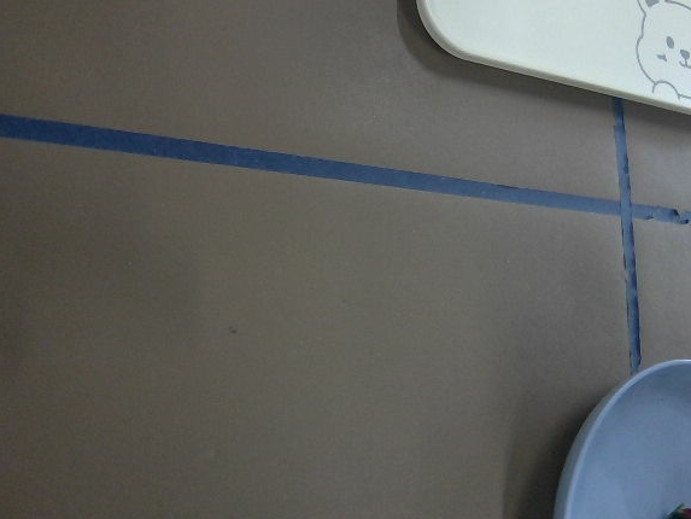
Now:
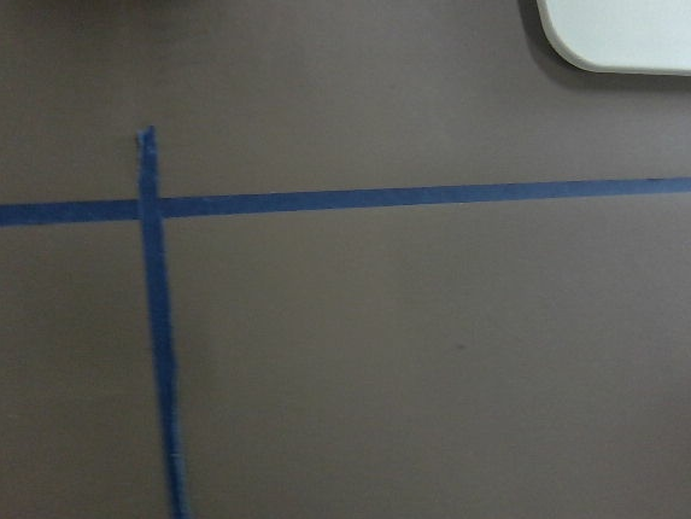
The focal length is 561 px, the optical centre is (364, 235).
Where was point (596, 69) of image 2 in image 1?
[464, 56]
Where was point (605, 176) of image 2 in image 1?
[452, 174]
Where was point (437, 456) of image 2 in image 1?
[179, 451]
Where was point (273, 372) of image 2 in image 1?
out of view
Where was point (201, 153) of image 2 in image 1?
out of view
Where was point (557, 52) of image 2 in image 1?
[426, 28]
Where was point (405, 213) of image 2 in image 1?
[203, 171]
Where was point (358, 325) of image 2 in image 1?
[113, 289]
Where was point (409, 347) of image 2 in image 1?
[173, 323]
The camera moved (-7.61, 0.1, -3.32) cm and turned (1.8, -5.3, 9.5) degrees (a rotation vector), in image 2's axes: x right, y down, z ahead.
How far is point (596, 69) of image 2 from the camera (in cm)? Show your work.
Match in image 1: (464, 56)
Lens distortion: small
Without the rotation = (464, 56) rotated by (-1.8, 5.3, -9.5) degrees = (487, 54)
Disparity in x = 487 - 596 = -109 px
Pixels from centre = 487 - 364 = 123 px
Depth = (focal length × move right - pixels from centre × move ahead) / disparity = (561 × (-7.61) - 123 × (-3.32)) / (-109) = (-4269.21 - (-408.36)) / (-109) = -3860.85 / (-109) = 35.4 cm
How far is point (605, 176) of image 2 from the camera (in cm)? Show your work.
Match in image 1: (452, 174)
Lens distortion: small
Without the rotation = (452, 174) rotated by (-1.8, 5.3, -9.5) degrees = (495, 173)
Disparity in x = 495 - 605 = -110 px
Pixels from centre = 495 - 364 = 131 px
Depth = (focal length × move right - pixels from centre × move ahead) / disparity = (561 × (-7.61) - 131 × (-3.32)) / (-110) = (-4269.21 - (-434.92)) / (-110) = -3834.29 / (-110) = 34.9 cm
